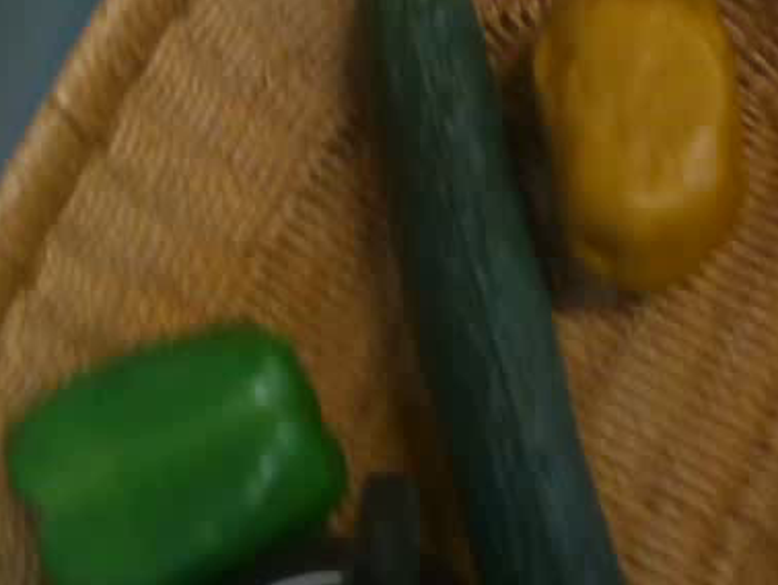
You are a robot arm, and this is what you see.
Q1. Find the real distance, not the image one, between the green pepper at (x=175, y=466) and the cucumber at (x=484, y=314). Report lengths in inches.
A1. Around 3.4 inches

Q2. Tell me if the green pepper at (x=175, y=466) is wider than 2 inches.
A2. Yep

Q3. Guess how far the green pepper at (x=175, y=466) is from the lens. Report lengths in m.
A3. Around 0.307 meters

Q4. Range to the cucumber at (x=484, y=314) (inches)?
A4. Around 12.8 inches

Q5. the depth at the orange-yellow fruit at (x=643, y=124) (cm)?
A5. Around 32.7 centimeters

